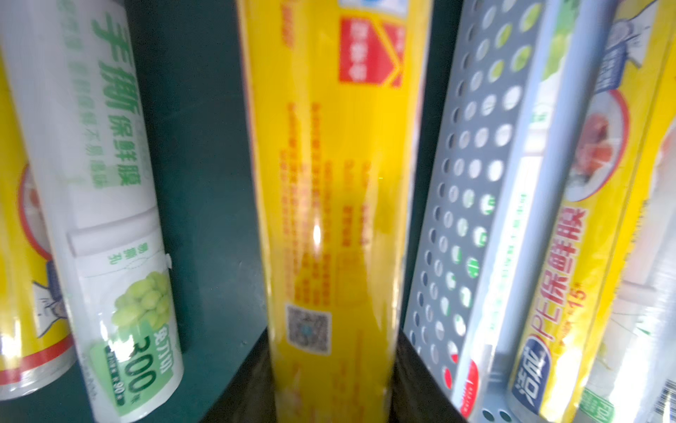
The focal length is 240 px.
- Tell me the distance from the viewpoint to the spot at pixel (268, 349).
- 8.0 centimeters
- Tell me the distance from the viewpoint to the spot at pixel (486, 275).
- 9.9 centimeters
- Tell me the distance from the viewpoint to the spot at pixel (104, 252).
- 12.4 centimeters
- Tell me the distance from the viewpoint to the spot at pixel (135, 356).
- 13.8 centimeters
